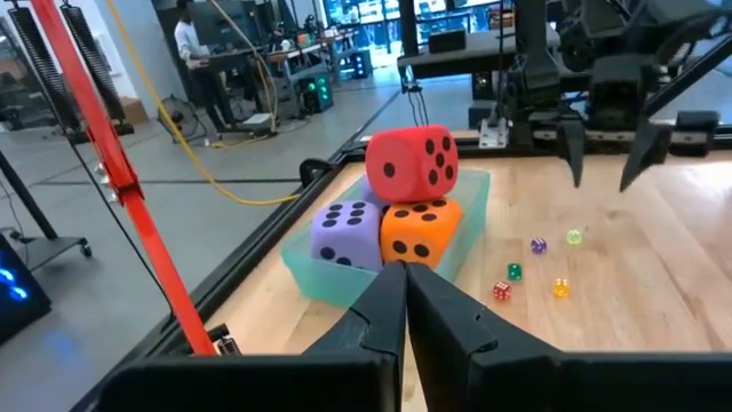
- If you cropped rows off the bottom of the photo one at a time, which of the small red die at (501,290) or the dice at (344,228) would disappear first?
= the small red die
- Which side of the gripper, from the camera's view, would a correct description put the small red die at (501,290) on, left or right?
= right
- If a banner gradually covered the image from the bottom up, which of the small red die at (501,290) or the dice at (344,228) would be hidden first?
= the small red die
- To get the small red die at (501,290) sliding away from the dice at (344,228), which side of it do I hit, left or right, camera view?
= left
